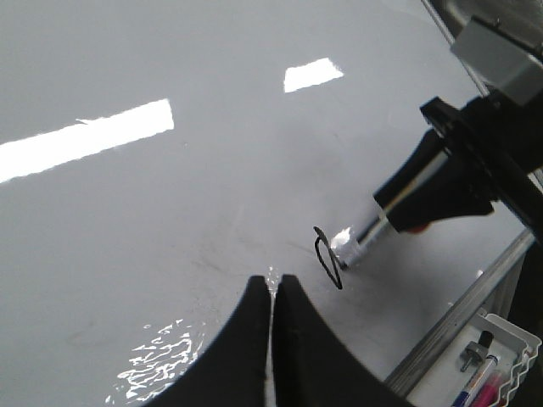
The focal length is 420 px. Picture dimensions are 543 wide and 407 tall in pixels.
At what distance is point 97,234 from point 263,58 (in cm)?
23.8

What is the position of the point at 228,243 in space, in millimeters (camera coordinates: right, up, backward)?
(-34, -45, -332)

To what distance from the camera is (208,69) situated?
38.2 centimetres

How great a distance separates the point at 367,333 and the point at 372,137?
20.8 cm

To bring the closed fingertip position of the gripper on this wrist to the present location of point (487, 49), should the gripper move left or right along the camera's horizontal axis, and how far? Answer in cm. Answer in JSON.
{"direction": "right", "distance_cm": 13.3}

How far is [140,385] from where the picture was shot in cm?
26.9

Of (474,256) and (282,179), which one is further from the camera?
(474,256)

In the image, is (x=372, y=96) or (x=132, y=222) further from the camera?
(x=372, y=96)

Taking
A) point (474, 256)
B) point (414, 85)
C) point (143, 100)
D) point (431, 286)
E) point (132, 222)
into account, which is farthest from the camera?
point (414, 85)

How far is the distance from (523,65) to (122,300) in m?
0.288

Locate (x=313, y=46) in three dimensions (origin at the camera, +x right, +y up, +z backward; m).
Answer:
(0.046, 0.157, -0.469)

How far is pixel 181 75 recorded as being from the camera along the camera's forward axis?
0.364 metres

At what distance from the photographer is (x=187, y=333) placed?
29.4 cm

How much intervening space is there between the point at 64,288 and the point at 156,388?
87mm

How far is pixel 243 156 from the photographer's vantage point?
368mm

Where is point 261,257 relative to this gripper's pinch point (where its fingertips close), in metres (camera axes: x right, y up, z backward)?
(-0.008, -0.025, -0.226)

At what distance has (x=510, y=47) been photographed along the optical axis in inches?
9.74

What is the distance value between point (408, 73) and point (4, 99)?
44.7cm

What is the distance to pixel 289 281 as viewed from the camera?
0.346 ft

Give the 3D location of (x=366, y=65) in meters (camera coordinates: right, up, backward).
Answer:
(0.114, 0.145, -0.505)

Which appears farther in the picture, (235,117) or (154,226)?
(235,117)

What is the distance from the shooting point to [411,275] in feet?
1.352

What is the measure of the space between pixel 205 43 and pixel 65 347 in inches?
10.81

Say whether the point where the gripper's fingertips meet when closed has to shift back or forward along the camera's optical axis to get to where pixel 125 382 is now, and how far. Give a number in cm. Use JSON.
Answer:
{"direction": "forward", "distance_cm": 15.0}

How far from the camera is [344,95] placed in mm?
466

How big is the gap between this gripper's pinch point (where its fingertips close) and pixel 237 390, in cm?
5.3

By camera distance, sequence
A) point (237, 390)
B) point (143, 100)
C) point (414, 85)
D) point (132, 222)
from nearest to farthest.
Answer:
point (237, 390) < point (132, 222) < point (143, 100) < point (414, 85)
